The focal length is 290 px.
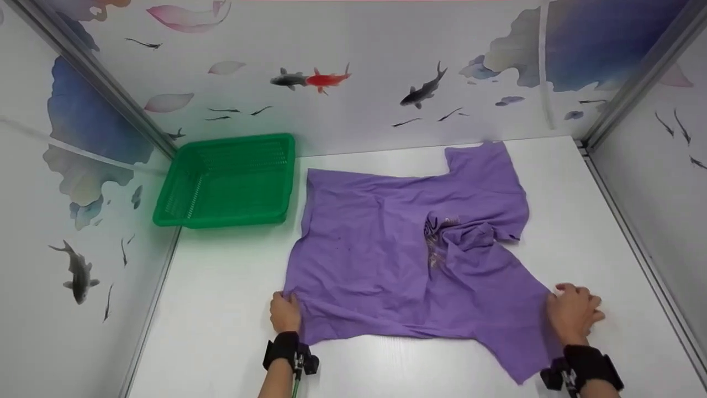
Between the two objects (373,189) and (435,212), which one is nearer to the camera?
(435,212)

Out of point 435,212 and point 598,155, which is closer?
point 435,212

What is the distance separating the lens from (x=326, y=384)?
0.590 meters

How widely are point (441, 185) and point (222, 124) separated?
625 millimetres

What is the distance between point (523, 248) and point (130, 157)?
3.267 ft

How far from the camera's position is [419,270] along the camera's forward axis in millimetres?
646

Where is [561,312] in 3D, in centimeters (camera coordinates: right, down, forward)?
(37.8, 20.3, 52.0)

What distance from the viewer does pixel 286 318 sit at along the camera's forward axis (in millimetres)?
579

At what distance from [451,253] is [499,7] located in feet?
1.644

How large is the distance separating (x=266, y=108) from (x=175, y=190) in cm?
34.2

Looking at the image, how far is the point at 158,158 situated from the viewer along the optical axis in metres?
0.823

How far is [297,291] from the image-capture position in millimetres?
682

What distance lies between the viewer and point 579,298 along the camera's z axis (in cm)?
53.5

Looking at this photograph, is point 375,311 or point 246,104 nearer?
point 375,311

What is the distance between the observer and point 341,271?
702 millimetres

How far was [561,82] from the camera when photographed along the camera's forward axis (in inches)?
27.15

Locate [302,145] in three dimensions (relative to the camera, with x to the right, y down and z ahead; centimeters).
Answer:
(-13.3, -15.5, 86.0)

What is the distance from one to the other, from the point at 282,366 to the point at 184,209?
1.803 ft

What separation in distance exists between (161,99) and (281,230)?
443 millimetres

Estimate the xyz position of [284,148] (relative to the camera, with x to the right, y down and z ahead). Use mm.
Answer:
(-183, -143, 841)

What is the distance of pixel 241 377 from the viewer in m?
0.619
